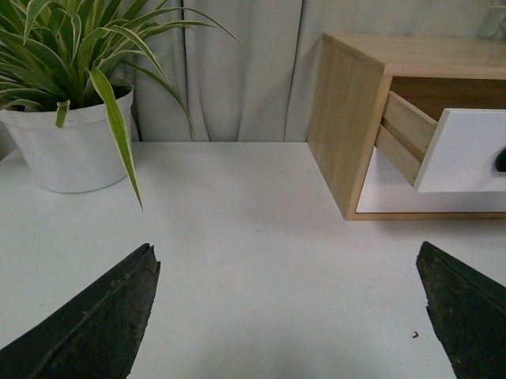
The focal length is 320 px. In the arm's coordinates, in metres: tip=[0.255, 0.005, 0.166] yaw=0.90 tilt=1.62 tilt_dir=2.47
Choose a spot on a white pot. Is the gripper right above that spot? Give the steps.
White pot: pixel (67, 142)
Spot straight below the gripper: below the image
Offset right in the image ≈ -0.250 m
Offset up in the image ≈ 0.313 m
Image right, in the arm's axes = (cos(yaw), sin(yaw)) = (cos(0.90), sin(0.90)) = (0.622, 0.783)
Image up, in the arm's axes = (-sin(yaw), cos(yaw)) = (-0.783, 0.622)
Move = offset right × image right + offset up × image up = -0.250 × (0.622, 0.783) + 0.313 × (-0.783, 0.622) = (-0.401, -0.001) m
New position = tip + move = (0.255, 0.005) + (-0.401, -0.001) = (-0.146, 0.004) m
Distance to move = √((-0.401)² + (-0.001)²) = 0.401 m
Lined up (within 0.02 m)? 0.401 ≥ 0.02, so no
